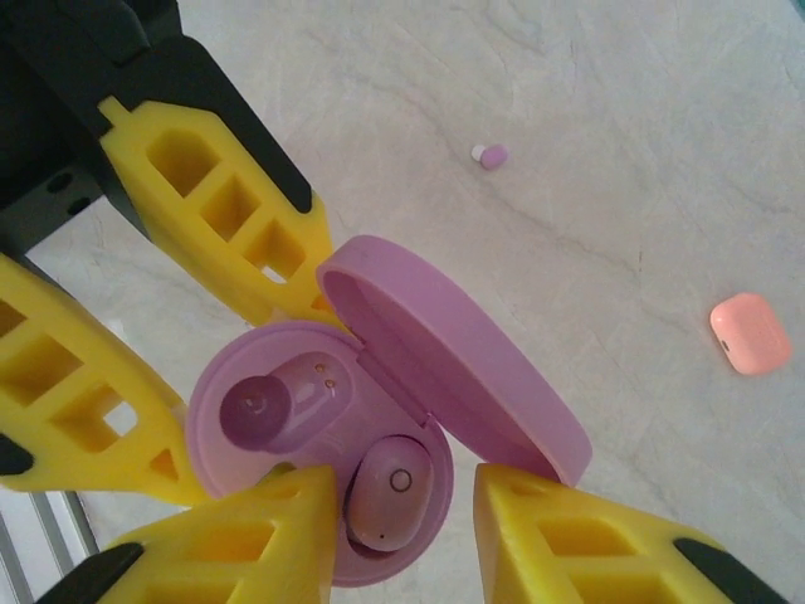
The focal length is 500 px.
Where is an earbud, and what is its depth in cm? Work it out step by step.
Position in the image: (393, 485)
Edges: (371, 549), (408, 438)
Apparent size = √((408 - 371)² + (549 - 438)²) = 117 px
Actual size ≈ 2.2 cm
Distance from the camera = focal length × actual size / apparent size = 500 × 2.2 / 117 = 9.4 cm
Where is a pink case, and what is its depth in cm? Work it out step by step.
Position in the image: (752, 339)
Edges: (732, 297), (769, 370)
Apparent size = √((769 - 732)² + (370 - 297)²) = 82 px
Actual size ≈ 5.9 cm
Distance from the camera = focal length × actual size / apparent size = 500 × 5.9 / 82 = 36.0 cm
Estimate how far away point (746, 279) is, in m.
0.40
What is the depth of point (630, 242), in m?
0.39
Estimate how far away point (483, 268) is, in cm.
38.1
